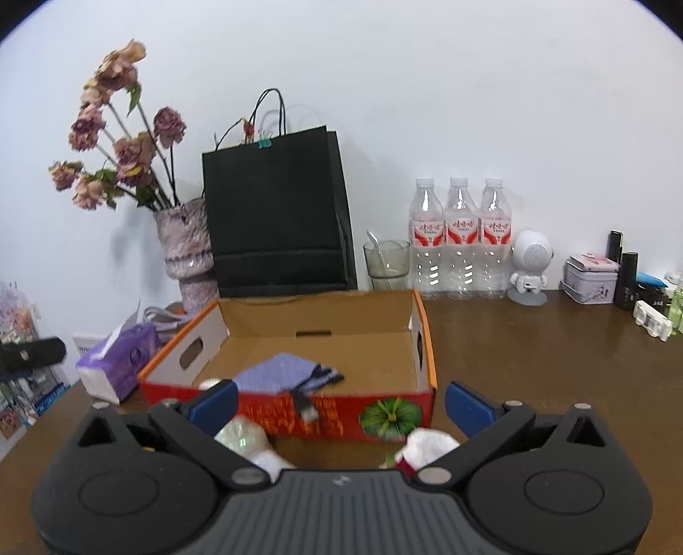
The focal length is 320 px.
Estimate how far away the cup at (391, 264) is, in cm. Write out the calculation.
Actual size ≈ 7.6 cm
Edge pixels: (366, 266), (409, 264)
Size in pixels = √((409 - 366)² + (266 - 264)²) = 43 px
Depth = focal length × actual size / size in pixels = 320 × 7.6 / 43 = 56.6 cm
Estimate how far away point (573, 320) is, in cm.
44.6
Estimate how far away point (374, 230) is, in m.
0.60
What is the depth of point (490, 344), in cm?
42.6
